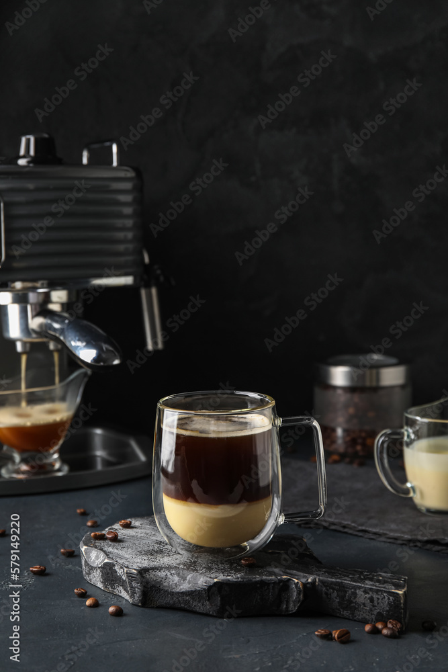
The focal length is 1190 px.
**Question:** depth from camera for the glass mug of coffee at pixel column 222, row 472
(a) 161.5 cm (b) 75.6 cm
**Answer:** (b)

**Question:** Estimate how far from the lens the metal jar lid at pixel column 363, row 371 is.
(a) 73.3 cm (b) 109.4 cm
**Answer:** (b)

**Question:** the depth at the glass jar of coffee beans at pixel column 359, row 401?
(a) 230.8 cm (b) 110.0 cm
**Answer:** (b)

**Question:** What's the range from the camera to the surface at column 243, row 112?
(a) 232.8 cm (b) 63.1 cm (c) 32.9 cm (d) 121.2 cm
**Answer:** (d)

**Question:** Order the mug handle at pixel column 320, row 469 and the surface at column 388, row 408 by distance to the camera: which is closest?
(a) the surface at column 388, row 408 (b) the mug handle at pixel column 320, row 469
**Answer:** (b)

